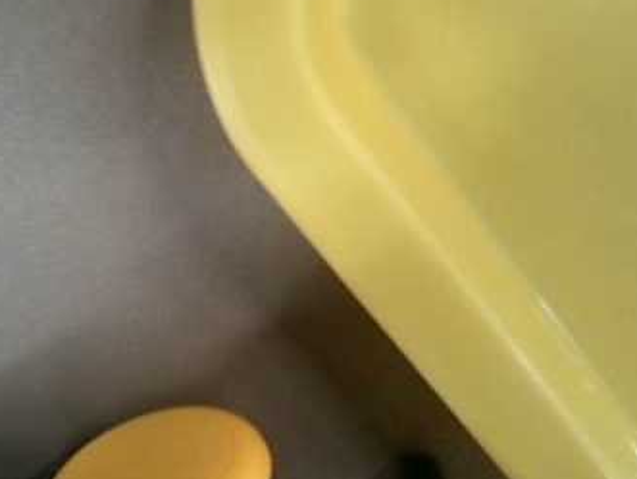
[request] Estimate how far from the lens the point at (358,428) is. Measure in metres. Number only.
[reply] 0.145
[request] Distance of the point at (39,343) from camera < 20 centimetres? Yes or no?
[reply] yes
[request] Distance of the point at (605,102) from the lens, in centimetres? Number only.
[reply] 13.3
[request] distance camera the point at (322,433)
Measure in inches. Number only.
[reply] 5.7
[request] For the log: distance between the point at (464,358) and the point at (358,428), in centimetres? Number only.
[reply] 4.4
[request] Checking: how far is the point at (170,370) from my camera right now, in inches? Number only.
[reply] 5.4
